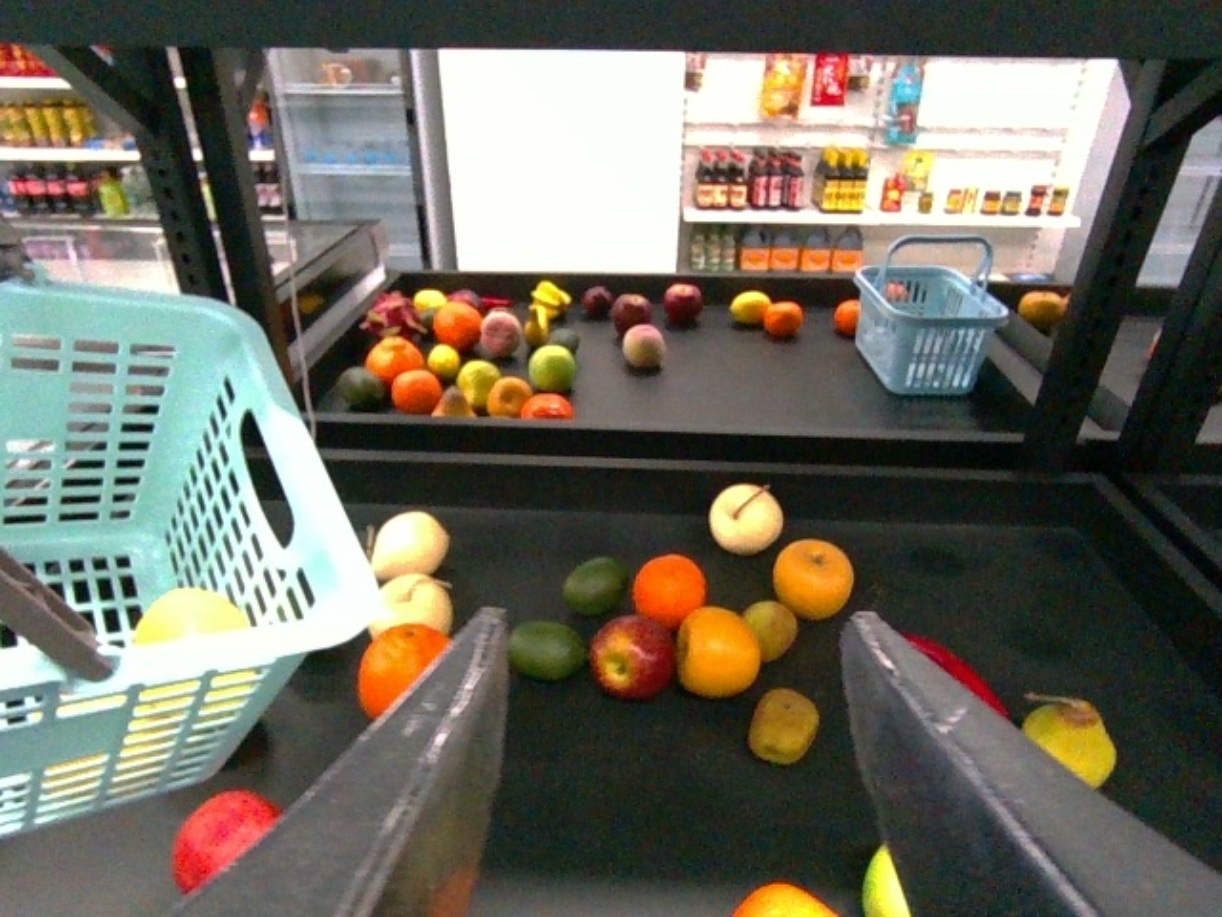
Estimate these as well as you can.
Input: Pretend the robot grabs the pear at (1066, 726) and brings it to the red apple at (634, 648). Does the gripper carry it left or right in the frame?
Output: left
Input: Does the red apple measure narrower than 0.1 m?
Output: yes
